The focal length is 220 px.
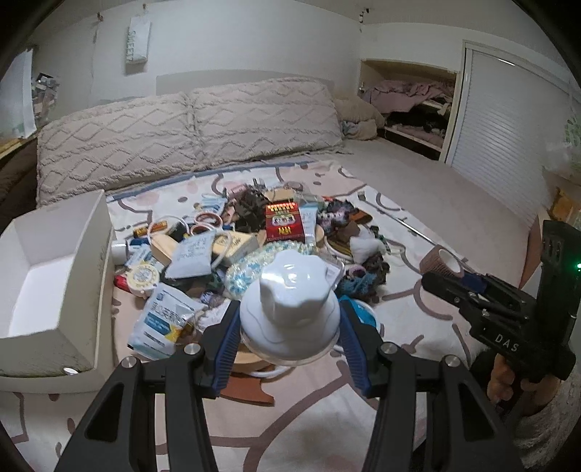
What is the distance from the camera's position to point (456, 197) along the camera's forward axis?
644 mm

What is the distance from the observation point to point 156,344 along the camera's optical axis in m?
0.198

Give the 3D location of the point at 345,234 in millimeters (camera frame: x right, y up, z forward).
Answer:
(100, 26, 376)

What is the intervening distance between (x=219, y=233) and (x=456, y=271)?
1.033 ft

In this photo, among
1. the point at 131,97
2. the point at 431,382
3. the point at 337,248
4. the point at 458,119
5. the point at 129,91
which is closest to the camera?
the point at 431,382

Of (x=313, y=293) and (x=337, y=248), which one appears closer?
(x=313, y=293)

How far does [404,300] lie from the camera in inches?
11.51

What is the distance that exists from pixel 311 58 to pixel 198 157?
1105 mm

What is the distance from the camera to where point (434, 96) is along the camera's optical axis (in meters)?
0.888

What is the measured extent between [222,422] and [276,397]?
0.203ft

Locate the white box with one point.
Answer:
(55, 275)

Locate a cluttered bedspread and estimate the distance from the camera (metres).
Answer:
[418,326], 0.254 metres

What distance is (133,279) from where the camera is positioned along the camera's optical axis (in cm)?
25.6

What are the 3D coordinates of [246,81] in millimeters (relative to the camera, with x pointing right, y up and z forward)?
(-242, 980, 1019)

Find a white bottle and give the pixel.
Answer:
(290,309)

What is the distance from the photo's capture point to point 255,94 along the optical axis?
0.763 metres

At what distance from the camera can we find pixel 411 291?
0.306 metres

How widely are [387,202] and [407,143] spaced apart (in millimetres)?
1047

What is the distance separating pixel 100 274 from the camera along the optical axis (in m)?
0.227
